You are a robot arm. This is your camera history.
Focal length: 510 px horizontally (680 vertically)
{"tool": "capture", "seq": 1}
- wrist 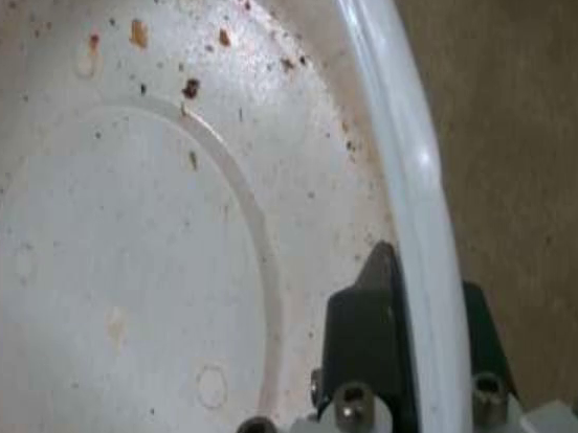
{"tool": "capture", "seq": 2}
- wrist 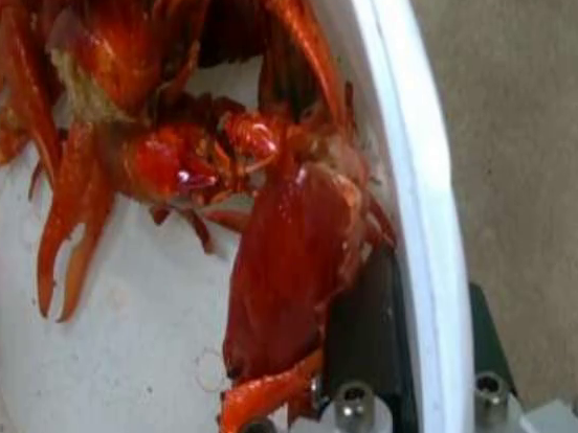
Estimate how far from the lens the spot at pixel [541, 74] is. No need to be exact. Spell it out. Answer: Six hundred fourteen millimetres
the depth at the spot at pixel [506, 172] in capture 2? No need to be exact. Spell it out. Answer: Six hundred thirty-four millimetres
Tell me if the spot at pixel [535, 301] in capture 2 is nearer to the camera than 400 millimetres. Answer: No
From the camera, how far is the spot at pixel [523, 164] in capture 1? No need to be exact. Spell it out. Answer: Six hundred thirty-seven millimetres
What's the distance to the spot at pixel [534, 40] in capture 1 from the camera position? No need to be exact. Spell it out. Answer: Six hundred twenty-eight millimetres
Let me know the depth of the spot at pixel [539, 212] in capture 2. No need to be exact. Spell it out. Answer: Six hundred nine millimetres
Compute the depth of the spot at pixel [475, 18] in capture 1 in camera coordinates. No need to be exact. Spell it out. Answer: Six hundred sixty-four millimetres
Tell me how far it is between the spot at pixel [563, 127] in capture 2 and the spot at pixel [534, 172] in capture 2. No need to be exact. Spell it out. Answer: Fifty-four millimetres
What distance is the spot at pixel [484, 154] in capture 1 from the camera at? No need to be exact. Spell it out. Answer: Six hundred sixty-two millimetres
